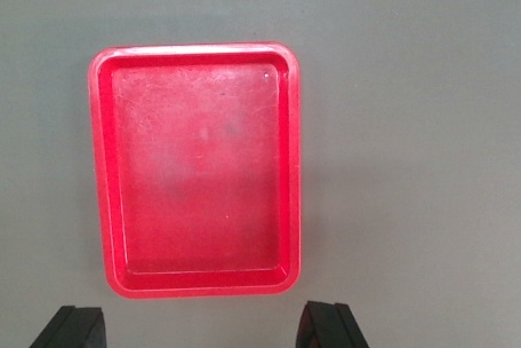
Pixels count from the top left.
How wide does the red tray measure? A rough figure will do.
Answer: About 265 millimetres.
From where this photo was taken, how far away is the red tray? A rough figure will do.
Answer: About 590 millimetres.
